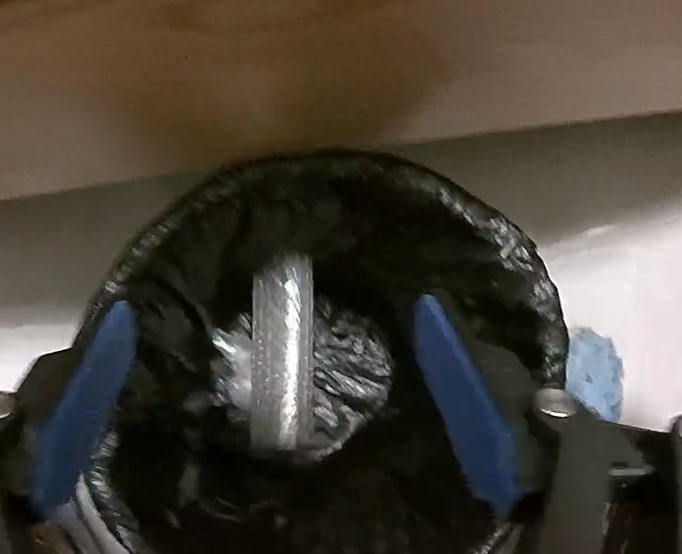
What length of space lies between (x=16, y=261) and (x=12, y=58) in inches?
17.17

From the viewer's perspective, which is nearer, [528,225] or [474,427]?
[474,427]

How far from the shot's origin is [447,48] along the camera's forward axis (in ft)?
0.654

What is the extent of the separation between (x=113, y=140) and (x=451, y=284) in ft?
0.765

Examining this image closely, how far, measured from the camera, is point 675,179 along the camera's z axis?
641 mm

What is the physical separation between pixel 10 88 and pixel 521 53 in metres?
0.223

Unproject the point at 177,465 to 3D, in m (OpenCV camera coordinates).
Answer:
(-0.101, 0.127, 0.310)

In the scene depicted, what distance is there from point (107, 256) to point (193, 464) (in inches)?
11.01

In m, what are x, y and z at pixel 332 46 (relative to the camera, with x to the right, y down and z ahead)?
(-0.002, -0.087, 0.182)

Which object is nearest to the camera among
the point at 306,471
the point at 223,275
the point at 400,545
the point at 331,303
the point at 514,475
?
the point at 514,475

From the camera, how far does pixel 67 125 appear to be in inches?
7.71

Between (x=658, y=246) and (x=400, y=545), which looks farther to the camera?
(x=658, y=246)

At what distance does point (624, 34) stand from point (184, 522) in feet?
1.191

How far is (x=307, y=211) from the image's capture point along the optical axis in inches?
13.18

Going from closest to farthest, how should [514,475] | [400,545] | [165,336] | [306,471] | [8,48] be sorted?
[514,475]
[8,48]
[400,545]
[165,336]
[306,471]

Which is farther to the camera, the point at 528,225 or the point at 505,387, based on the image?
the point at 528,225

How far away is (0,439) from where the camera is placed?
0.216ft

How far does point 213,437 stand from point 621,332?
1.650ft

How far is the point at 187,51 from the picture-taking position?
0.165m

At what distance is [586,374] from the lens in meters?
0.516

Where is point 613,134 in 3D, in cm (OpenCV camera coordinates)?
(38.8, -17.8, 63.1)

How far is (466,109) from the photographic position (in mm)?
271

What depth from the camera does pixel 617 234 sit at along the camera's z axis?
2.001 ft
